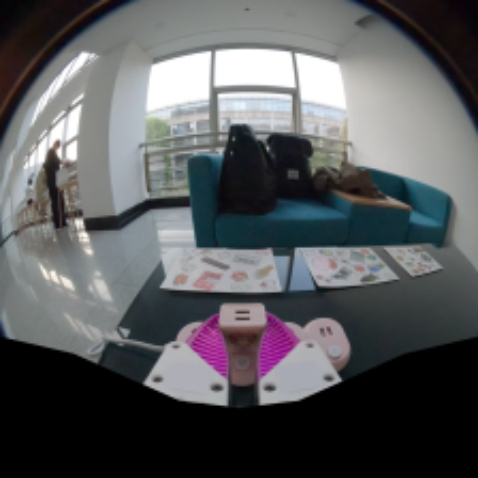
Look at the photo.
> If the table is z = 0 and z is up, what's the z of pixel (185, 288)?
0.0 cm
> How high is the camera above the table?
21.2 cm
